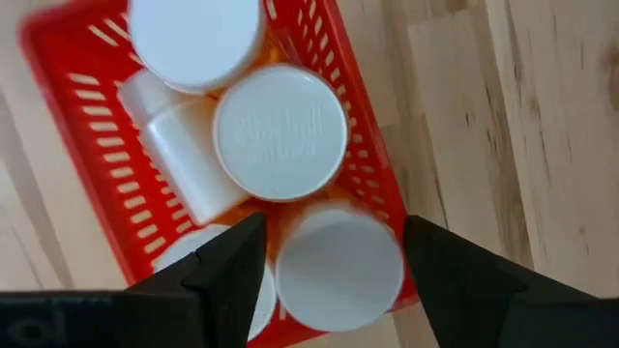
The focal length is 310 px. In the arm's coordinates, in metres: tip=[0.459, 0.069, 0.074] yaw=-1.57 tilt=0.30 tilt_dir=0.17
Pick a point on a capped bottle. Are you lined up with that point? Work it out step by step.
Capped bottle: at (338, 268)
Spot straight below the gripper: (340, 231)
Offset right in the image: about -0.001 m
Offset up in the image: about -0.013 m
Image right, in the arm's axes = (cos(yaw), sin(yaw)) = (cos(-1.57), sin(-1.57)) = (0.001, -1.000)
Image up, in the arm's axes = (-sin(yaw), cos(yaw)) = (1.000, 0.001)
Move = offset right * image right + offset up * image up = -0.001 * (0.001, -1.000) + (-0.013) * (1.000, 0.001) = (-0.013, 0.001) m
Target = tip + move = (0.459, 0.069) + (-0.013, 0.001) = (0.446, 0.070) m
Distance to move = sqrt((-0.013)^2 + 0.001^2) = 0.013 m
Lined up (within 0.02 m)? 0.013 < 0.02, so yes
